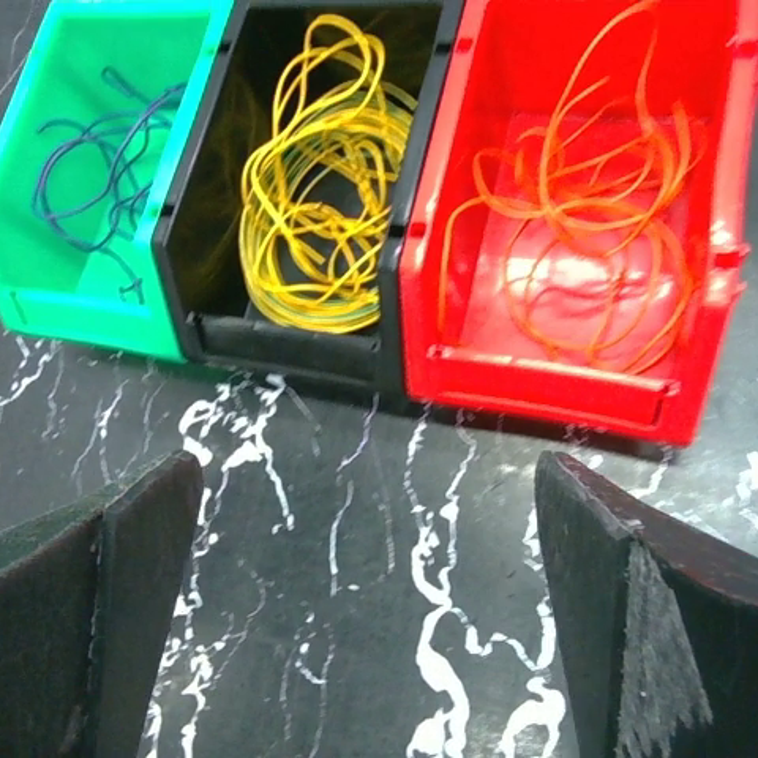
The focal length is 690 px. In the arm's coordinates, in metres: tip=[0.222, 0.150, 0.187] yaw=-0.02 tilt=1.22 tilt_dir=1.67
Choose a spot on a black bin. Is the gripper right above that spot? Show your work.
Black bin: at (232, 338)
Where the gripper would land: (497, 543)
Gap right in the picture ~ -0.114 m
Gap up in the picture ~ 0.096 m
Picture right, in the arm's axes = (cos(yaw), sin(yaw)) = (cos(-0.02), sin(-0.02)) = (1.000, -0.020)
Picture up, in the arm's axes = (-sin(yaw), cos(yaw)) = (0.020, 1.000)
Move = gap right * picture right + gap up * picture up = -0.114 * (1.000, -0.020) + 0.096 * (0.020, 1.000) = (-0.112, 0.098) m
Target = tip + move = (0.222, 0.150) + (-0.112, 0.098) = (0.110, 0.248) m
Length of the move = sqrt((-0.112)**2 + 0.098**2) = 0.149 m
Lined up (within 0.02 m)? 0.149 >= 0.02, so no
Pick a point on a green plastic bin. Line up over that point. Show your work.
Green plastic bin: at (37, 277)
Where the gripper would land: (497, 543)
Gap right in the picture ~ -0.243 m
Gap up in the picture ~ 0.150 m
Picture right, in the arm's axes = (cos(yaw), sin(yaw)) = (cos(-0.02), sin(-0.02)) = (1.000, -0.020)
Picture up, in the arm's axes = (-sin(yaw), cos(yaw)) = (0.020, 1.000)
Move = gap right * picture right + gap up * picture up = -0.243 * (1.000, -0.020) + 0.150 * (0.020, 1.000) = (-0.240, 0.155) m
Target = tip + move = (0.222, 0.150) + (-0.240, 0.155) = (-0.018, 0.305) m
Length of the move = sqrt((-0.240)**2 + 0.155**2) = 0.286 m
Lined up to begin with (within 0.02 m)? 0.286 >= 0.02, so no
